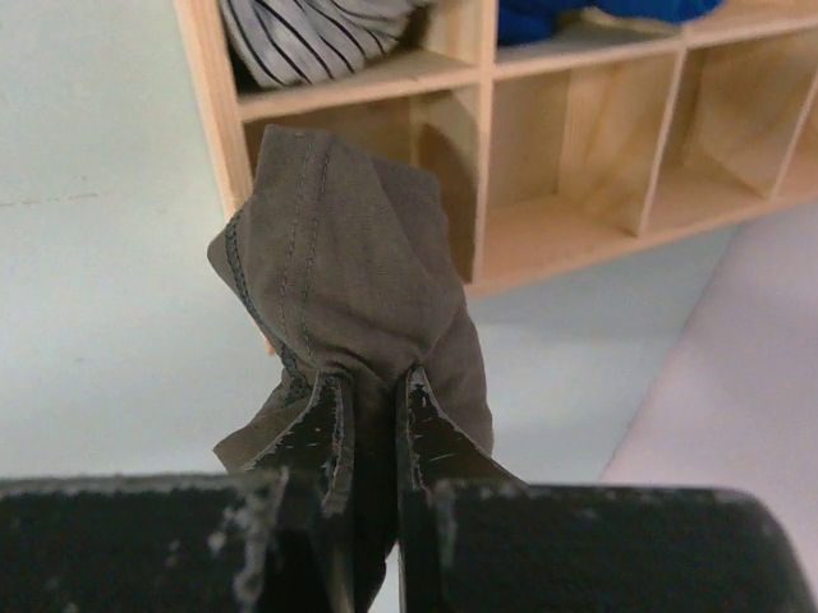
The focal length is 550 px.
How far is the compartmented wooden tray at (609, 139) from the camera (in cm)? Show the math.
Real size ≈ 8.3 cm
Opposite edges: (547, 41), (547, 275)
Size in the image = 275 − 41 = 234 px
Distance = focal length × real size ÷ size in the image = 550 × 8.3 ÷ 234 = 19.5 cm
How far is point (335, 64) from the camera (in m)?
0.15
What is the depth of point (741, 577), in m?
0.03
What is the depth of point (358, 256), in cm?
12.7
